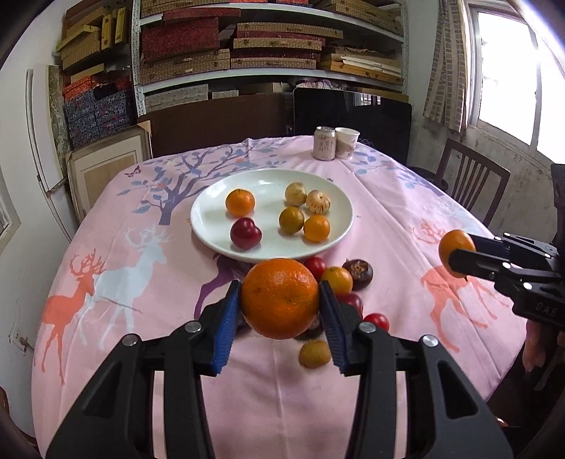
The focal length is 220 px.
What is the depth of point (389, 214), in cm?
37.5
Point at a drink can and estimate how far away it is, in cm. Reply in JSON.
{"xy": [323, 142], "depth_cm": 55.3}
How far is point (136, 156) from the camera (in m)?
1.00
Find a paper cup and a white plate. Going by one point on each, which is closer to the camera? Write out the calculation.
Paper cup: pixel (346, 142), depth ≈ 55.7 cm
White plate: pixel (202, 225), depth ≈ 30.6 cm
Comparison: 30.6 < 55.7
Closer: white plate
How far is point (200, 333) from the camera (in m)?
0.07
